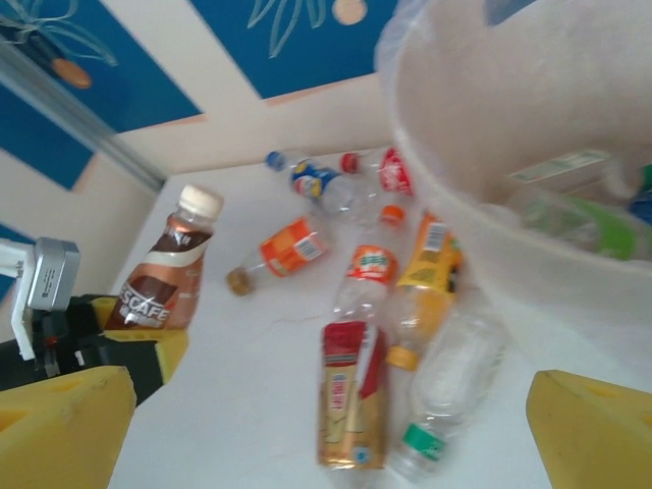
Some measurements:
Given the red-and-gold-labelled bottle at pixel [351, 406] and the spot at pixel [230, 160], the farther one from the lens is the spot at pixel [230, 160].
Measured point to point, the spot at pixel [62, 173] and the spot at pixel [148, 180] are 16.9 cm apart.
In camera coordinates, the green-labelled bottle at pixel [587, 223] has a depth of 23.8 cm.
Looking at the spot at pixel [362, 346] and the spot at pixel [314, 330], the one further back is the spot at pixel [314, 330].
The camera is separated from the spot at pixel [148, 180] by 87.5 cm.
The distance separating the green-labelled bottle at pixel [587, 223] and the red-and-gold-labelled bottle at pixel [351, 406] is roughly 25.4 cm.
